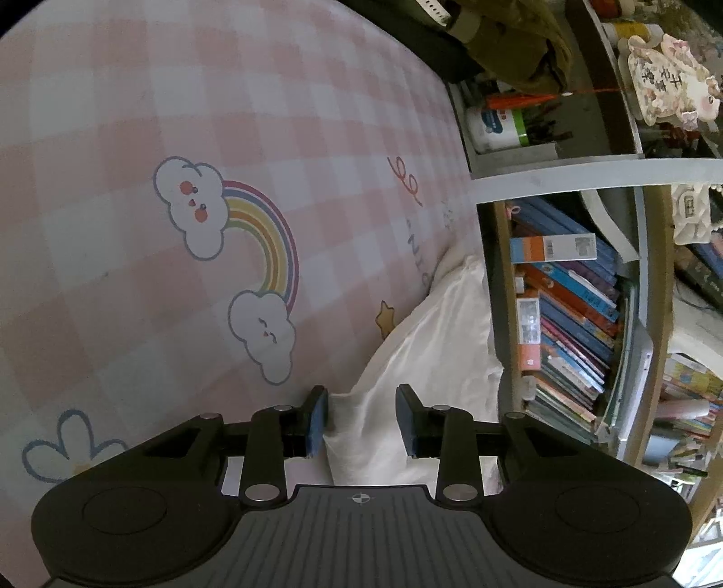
### What is the distance between the camera and the bookshelf @ column 565, row 307, in cm? Roughly is fine. Tell me briefly.
Estimated at 53 centimeters.

### how far is it the bookshelf @ column 565, row 307 to the spot at pixel column 143, row 158
Report lengths in cm. Roughly is fine. Answer in a sentence.
I get 62 centimeters.

### What's the z-distance of the spot at pixel column 447, row 462 from the camera, in cm? Roughly is fine. Answer in a sentence.
It's roughly 7 centimeters from the lens.

### Note to self: check how much farther the spot at pixel column 430, row 24 is from the camera than the spot at pixel column 340, row 81. Report lengths in cm. Roughly is fine. Tell me briefly.
Roughly 8 centimeters farther from the camera.

### Is the spot at pixel column 326, row 90 nearer to the point the photo was taken from than the spot at pixel column 86, row 238?
no

### need distance the spot at pixel column 340, row 81 to the spot at pixel column 447, row 462
Report lengths in cm. Roughly is fine. Answer in a sentence.
They're about 23 centimeters apart.

